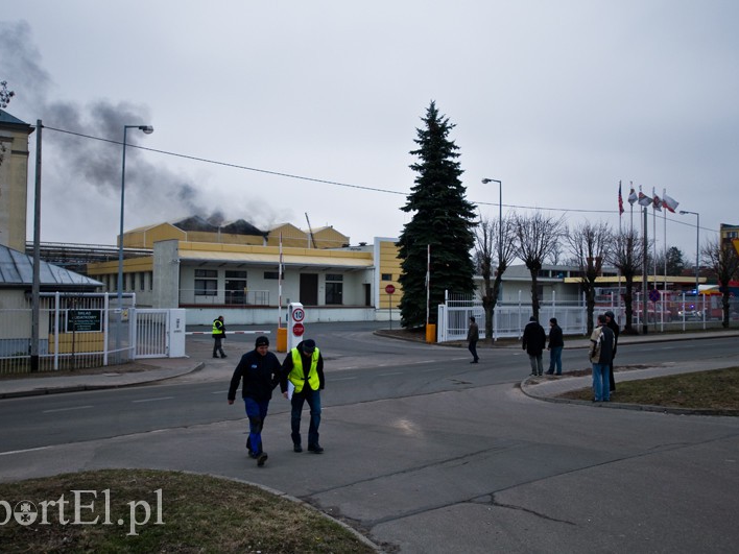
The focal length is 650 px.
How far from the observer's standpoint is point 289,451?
926 cm

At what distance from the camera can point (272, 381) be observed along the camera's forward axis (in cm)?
874

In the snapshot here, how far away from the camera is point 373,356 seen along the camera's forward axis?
26578 millimetres

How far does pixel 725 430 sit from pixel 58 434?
35.4 ft

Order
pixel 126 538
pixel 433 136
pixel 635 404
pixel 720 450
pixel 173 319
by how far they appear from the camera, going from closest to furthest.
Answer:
pixel 126 538 → pixel 720 450 → pixel 635 404 → pixel 173 319 → pixel 433 136

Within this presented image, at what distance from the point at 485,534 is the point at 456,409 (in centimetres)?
742

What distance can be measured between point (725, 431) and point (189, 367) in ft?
55.0

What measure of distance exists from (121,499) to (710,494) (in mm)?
5836

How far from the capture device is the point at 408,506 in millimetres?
6531

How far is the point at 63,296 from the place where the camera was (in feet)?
71.9

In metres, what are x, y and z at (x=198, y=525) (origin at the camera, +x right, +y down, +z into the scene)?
(-1.39, 2.02, 5.29)

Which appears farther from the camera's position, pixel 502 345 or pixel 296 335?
pixel 502 345

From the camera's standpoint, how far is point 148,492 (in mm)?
6102

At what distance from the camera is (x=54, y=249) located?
52.5m

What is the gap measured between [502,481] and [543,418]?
455cm

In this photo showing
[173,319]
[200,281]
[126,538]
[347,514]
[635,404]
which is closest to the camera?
[126,538]

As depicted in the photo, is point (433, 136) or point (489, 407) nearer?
point (489, 407)

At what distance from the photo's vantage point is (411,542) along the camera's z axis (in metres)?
5.55

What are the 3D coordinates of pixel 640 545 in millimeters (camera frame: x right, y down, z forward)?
(2243, 2221, 5338)

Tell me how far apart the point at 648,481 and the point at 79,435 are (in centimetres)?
867

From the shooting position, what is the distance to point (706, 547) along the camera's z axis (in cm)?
527

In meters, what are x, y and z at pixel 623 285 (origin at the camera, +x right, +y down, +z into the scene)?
(24.62, 0.81, 62.47)

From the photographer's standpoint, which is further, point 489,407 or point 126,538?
point 489,407
